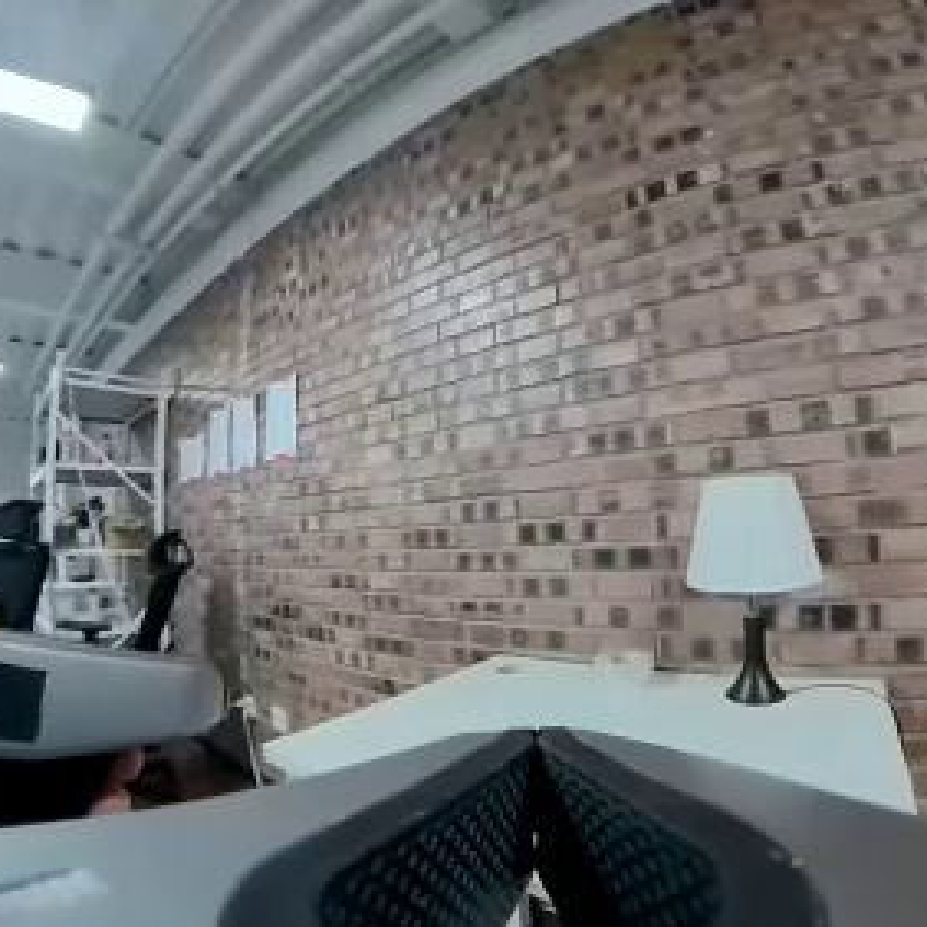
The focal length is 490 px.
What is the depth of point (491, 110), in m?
1.24
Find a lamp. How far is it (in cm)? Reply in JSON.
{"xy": [751, 544], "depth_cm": 66.4}
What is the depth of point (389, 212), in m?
1.44
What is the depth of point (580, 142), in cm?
107.5
